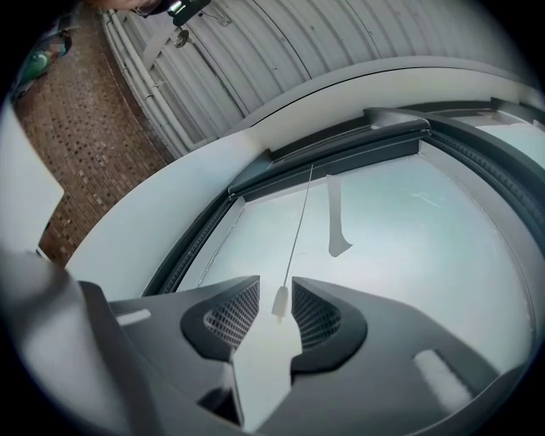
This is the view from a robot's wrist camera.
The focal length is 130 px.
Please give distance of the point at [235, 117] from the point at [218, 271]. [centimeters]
Roughly 150.2 cm.
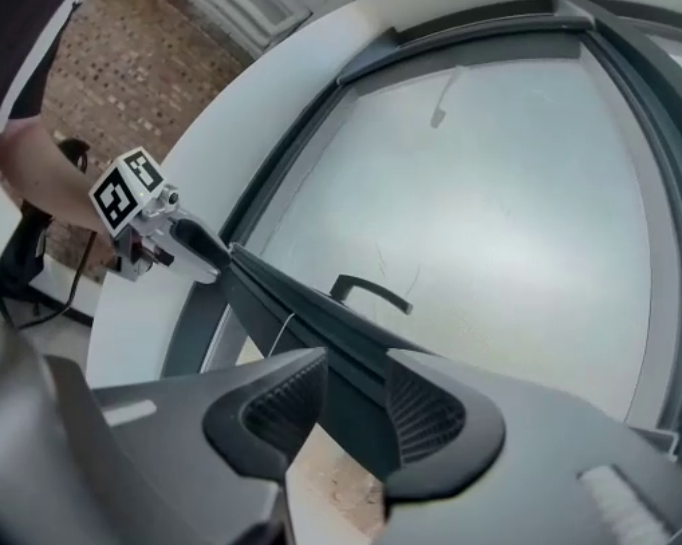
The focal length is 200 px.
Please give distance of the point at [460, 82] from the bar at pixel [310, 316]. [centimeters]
Roughly 62.2 cm.
